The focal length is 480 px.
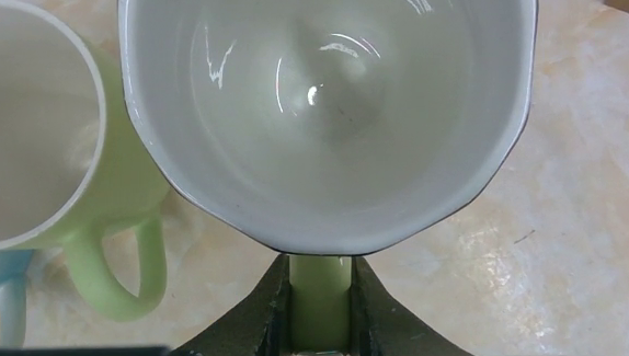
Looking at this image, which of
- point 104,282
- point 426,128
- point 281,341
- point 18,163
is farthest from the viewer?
point 18,163

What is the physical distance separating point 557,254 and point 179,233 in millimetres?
196

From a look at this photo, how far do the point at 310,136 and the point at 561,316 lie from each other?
18.8 cm

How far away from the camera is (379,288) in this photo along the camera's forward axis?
111 mm

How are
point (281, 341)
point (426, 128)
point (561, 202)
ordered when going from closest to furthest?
point (281, 341), point (426, 128), point (561, 202)

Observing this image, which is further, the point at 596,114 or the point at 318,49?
the point at 596,114

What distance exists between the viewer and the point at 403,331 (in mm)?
85

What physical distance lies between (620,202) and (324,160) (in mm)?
199

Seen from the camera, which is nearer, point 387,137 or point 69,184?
point 387,137

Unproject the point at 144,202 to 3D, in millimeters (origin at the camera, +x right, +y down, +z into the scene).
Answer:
(-73, 11, 202)

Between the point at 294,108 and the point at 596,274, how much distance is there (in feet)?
0.66

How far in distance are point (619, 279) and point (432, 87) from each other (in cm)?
19.4

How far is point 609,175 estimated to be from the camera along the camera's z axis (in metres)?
0.24

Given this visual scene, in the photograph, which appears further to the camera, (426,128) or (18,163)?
(18,163)

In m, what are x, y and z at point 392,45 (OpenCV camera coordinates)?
(0.019, -0.032, 0.116)

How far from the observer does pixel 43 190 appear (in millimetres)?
226

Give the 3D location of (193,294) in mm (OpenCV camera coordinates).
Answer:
(-63, 60, 243)

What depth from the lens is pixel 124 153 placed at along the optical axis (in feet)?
0.54

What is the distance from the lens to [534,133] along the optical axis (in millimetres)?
246

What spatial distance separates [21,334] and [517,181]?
251mm

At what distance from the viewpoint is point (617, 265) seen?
0.775 ft

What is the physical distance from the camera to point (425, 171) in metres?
0.10

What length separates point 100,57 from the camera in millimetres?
160
